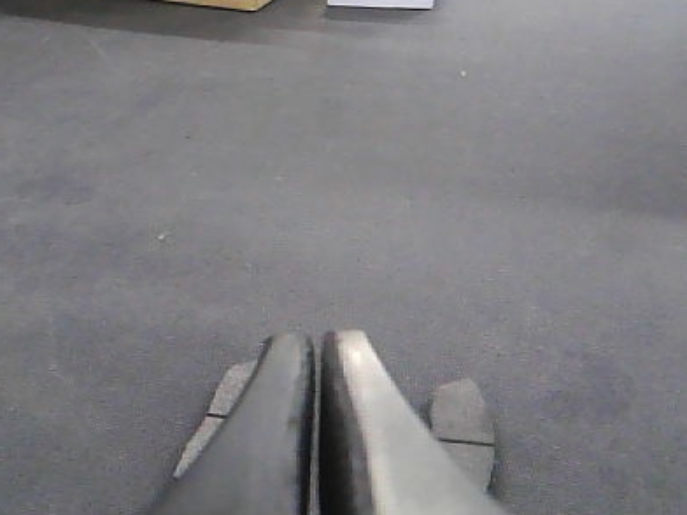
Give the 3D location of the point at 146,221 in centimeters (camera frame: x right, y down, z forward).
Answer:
(-15.2, -2.8, 66.1)

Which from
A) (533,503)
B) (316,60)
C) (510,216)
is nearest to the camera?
(533,503)

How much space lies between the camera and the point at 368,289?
58.6 cm

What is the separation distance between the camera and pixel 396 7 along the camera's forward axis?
3.651ft

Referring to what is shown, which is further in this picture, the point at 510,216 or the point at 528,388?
the point at 510,216

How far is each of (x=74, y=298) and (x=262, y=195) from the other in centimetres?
18.0

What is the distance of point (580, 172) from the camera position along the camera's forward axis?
2.396ft

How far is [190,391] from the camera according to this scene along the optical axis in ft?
1.66

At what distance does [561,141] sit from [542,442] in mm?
381

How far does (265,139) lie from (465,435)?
0.41m

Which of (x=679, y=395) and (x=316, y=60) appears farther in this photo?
(x=316, y=60)

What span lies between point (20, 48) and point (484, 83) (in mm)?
544

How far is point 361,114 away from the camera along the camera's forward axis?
0.83 metres

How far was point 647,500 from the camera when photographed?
1.449 ft

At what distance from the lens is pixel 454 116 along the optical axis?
827mm

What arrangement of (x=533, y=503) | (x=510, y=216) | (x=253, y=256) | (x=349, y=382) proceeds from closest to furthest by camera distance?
(x=349, y=382) → (x=533, y=503) → (x=253, y=256) → (x=510, y=216)

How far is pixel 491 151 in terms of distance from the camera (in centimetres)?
76.2

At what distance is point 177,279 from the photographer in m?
0.60

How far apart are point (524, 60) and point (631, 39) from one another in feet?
0.50

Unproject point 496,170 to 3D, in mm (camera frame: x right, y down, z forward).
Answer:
(130, -74, 733)

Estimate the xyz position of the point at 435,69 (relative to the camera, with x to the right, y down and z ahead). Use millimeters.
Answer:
(101, -206, 932)

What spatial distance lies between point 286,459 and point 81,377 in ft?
1.50

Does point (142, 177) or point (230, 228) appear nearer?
point (230, 228)
